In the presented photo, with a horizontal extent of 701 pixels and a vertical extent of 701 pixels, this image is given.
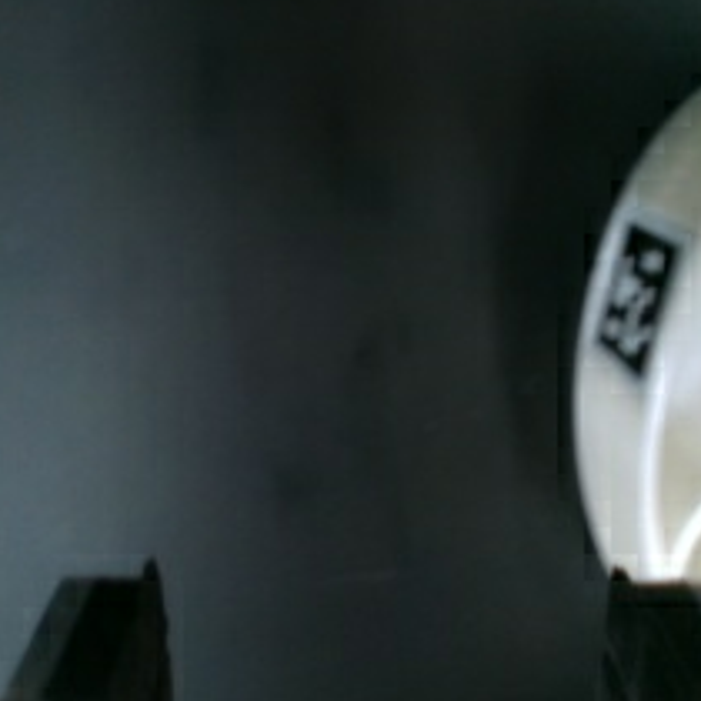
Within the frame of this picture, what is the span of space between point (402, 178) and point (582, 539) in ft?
0.27

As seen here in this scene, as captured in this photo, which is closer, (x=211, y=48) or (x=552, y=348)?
(x=211, y=48)

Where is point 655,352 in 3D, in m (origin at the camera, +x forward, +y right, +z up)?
(0.114, 0.066, 0.000)

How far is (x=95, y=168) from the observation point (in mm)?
129

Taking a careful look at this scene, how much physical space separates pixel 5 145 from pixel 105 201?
0.02m

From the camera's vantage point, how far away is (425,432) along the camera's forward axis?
14.9 cm

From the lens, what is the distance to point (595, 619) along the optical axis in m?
0.17

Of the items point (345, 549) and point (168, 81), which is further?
point (345, 549)

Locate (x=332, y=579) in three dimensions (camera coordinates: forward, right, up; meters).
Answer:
(0.155, -0.005, -0.038)

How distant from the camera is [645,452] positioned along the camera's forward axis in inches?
4.60

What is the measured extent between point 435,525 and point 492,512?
0.67 inches

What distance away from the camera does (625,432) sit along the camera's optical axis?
0.399ft

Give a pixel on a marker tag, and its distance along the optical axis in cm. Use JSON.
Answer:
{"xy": [649, 318], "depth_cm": 11.7}

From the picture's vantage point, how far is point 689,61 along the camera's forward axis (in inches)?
5.42

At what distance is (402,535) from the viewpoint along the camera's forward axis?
15.4cm

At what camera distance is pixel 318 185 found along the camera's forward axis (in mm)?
134

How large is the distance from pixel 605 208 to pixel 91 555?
5.91 inches
